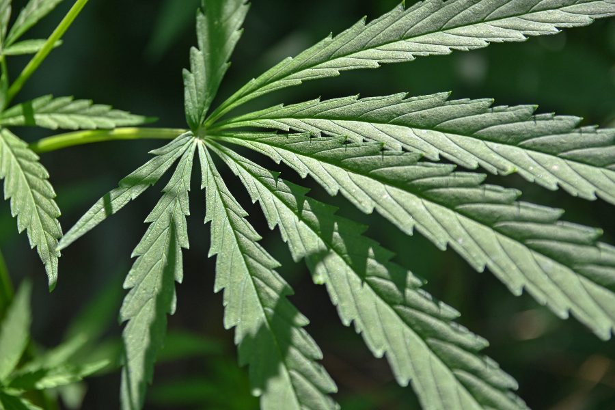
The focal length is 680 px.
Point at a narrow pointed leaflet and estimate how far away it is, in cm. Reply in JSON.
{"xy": [130, 187], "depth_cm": 14.8}
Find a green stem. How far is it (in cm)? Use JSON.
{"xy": [102, 137], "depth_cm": 16.9}
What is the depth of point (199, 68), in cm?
16.1
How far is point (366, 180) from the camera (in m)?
0.142
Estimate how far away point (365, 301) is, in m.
0.138
